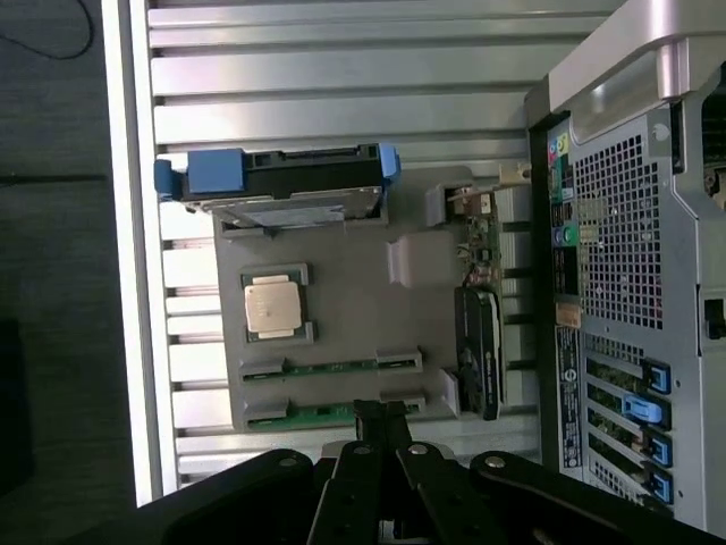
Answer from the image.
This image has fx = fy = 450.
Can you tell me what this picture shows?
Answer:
A black gripper hovers over a grey tray holding computer parts, with an open metal computer case to the right, all on a ridged metallic surface.
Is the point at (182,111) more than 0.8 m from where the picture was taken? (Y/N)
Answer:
N
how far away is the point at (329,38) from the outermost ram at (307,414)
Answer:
0.314 m
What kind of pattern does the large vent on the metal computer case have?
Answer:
It has a grid of many small holes.
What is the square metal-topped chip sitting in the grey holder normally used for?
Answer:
Processing a computer's instructions
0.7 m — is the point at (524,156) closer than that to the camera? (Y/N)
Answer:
Y
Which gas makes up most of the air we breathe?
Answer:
Nitrogen
